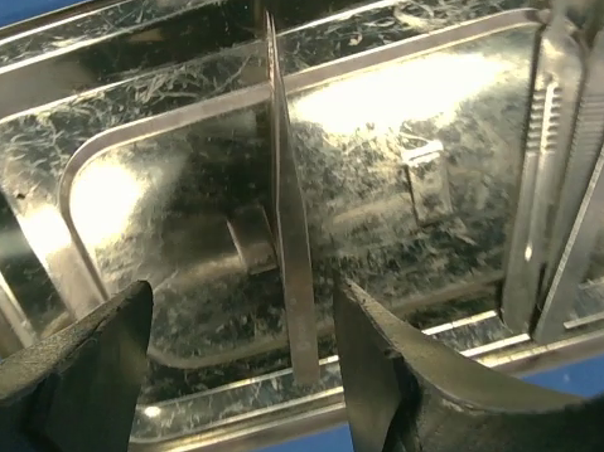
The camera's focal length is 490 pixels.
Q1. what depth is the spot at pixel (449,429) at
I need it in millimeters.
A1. 61 mm.

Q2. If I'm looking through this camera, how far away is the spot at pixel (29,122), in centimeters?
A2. 13.7 cm.

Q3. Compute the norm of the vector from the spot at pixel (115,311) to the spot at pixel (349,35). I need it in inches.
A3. 3.8 in.

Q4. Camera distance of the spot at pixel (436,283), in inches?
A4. 7.1 in.

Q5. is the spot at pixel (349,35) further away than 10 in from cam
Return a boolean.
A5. False

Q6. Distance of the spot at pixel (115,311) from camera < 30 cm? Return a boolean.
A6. True

